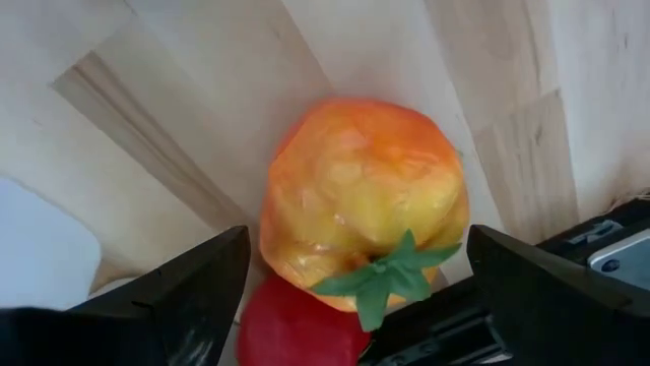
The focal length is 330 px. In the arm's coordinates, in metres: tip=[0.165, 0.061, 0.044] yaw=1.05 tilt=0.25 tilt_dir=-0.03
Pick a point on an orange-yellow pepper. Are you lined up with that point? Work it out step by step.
Orange-yellow pepper: pixel (367, 207)
Where the gripper would land: (359, 234)
Offset right in the picture ≈ 0.002 m
Offset up in the picture ≈ 0.010 m
Picture right, in the arm's axes = (cos(yaw), sin(yaw)) = (cos(1.05), sin(1.05)) = (0.498, 0.867)
Picture up, in the arm's axes = (-sin(yaw), cos(yaw)) = (-0.867, 0.498)
Move = offset right * picture right + offset up * picture up = 0.002 * (0.498, 0.867) + 0.010 * (-0.867, 0.498) = (-0.008, 0.007) m
Goal = tip + move = (0.165, 0.061) + (-0.008, 0.007) = (0.157, 0.068) m
Length of the move = sqrt((-0.008)^2 + 0.007^2) = 0.011 m
Lined up (within 0.02 m)? 0.011 < 0.02, so yes
